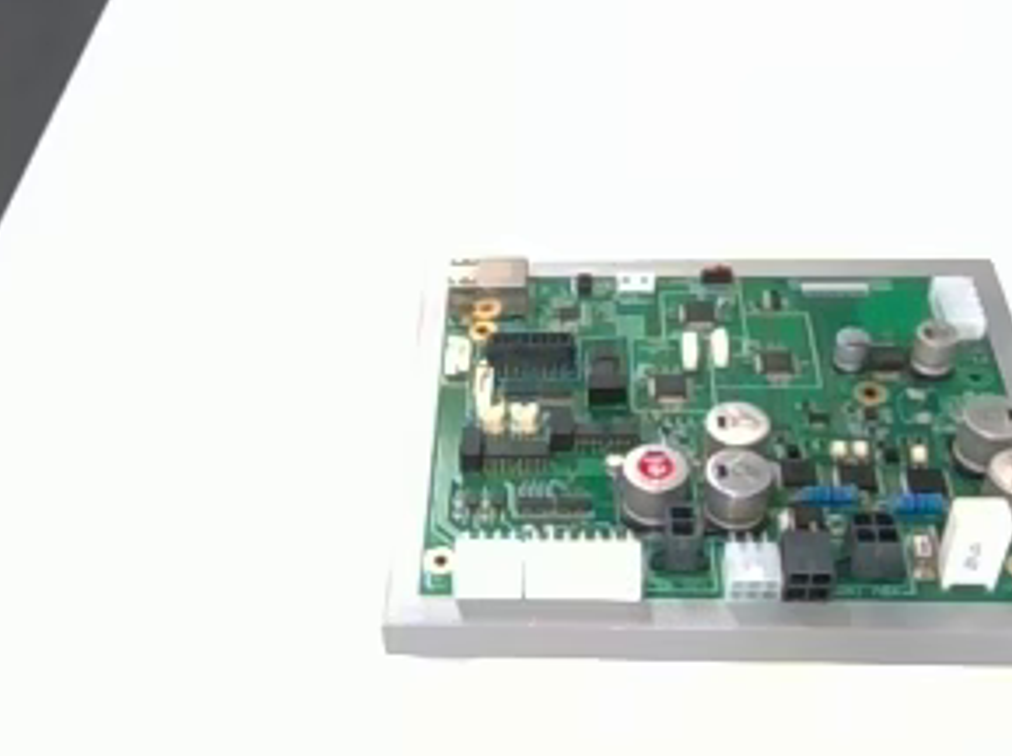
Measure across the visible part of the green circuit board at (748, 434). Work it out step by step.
Physical size ≈ 16.1 cm
Edges: (434, 429), (956, 438)
Apparent size = sqrt((956 - 434)^2 + (438 - 429)^2) = 522 px
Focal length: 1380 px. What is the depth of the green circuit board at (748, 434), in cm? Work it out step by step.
Distance from the camera = focal length * physical size / apparent size = 1380 * 16.1 / 522 = 42.6 cm
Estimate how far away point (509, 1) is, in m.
0.95
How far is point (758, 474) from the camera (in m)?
0.40
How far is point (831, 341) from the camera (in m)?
0.46
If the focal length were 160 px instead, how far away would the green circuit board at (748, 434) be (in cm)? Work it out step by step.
Distance from the camera = focal length * physical size / apparent size = 160 * 16.1 / 522 = 4.9 cm
